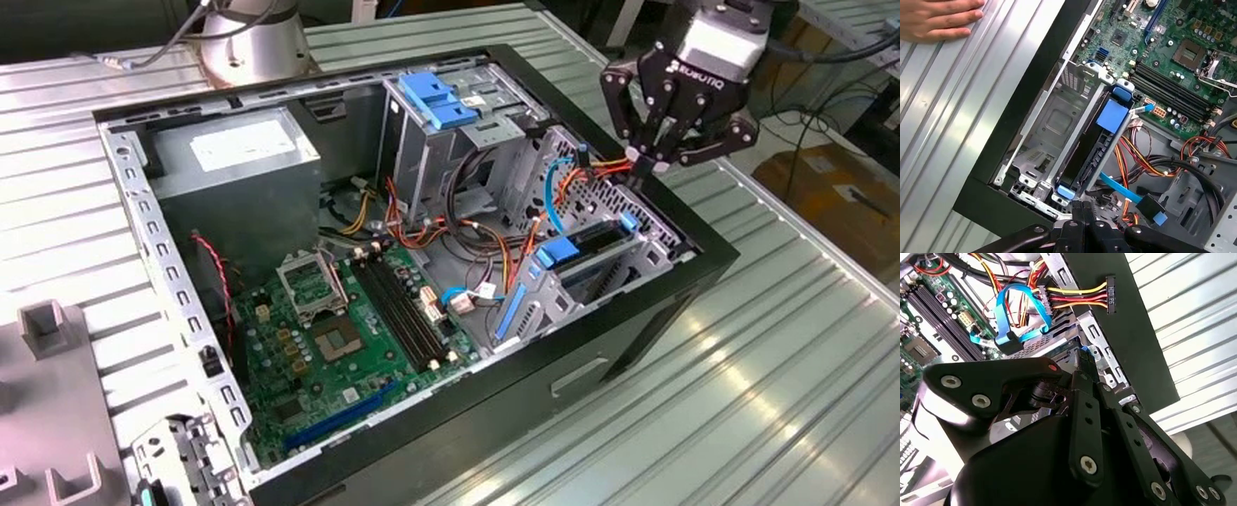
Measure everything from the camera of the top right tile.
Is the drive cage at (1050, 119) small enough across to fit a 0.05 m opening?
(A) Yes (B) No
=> (B) No
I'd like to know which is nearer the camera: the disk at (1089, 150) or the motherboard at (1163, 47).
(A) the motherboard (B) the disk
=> (B) the disk
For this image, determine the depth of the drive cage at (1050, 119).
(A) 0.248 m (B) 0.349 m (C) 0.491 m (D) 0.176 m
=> (B) 0.349 m
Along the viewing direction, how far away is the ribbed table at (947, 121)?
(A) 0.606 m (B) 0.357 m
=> (B) 0.357 m
